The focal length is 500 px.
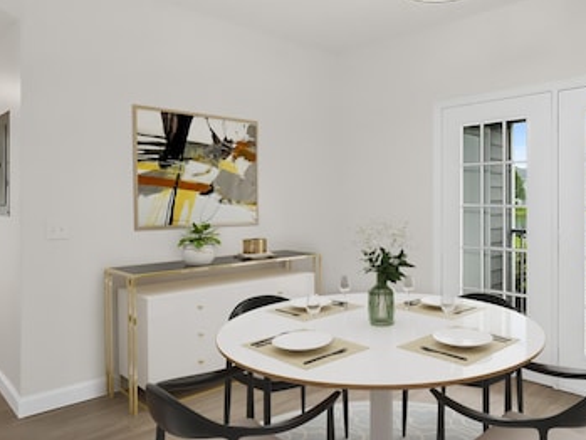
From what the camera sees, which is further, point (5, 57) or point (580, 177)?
point (5, 57)

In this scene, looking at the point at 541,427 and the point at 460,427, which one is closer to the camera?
the point at 541,427

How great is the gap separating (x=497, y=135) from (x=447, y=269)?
113 centimetres

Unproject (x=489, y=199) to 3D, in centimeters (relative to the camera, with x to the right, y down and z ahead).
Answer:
(149, -16, 355)

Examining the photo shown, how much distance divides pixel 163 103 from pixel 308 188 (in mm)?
1457

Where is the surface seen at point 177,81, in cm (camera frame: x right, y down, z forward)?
(-82, -103, 388)

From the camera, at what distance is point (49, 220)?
343cm

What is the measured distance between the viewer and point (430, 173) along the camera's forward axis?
393cm

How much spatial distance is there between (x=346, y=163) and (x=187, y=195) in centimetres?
155

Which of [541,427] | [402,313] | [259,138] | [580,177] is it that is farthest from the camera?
[259,138]

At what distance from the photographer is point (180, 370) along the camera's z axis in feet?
11.2

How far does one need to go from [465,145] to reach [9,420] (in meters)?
3.47

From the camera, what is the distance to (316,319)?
228 cm

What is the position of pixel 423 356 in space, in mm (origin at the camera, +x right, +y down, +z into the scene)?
(473, 488, 1734)

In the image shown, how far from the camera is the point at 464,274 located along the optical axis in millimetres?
3772

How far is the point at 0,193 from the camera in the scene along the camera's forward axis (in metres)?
3.86

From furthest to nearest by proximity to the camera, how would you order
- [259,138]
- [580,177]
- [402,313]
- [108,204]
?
[259,138], [108,204], [580,177], [402,313]

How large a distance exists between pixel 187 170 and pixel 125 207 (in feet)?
1.70

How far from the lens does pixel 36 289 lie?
3408 mm

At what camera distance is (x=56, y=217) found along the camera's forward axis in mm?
3451

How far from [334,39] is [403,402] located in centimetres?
309

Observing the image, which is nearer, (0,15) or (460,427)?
(460,427)

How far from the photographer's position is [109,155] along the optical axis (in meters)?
3.63
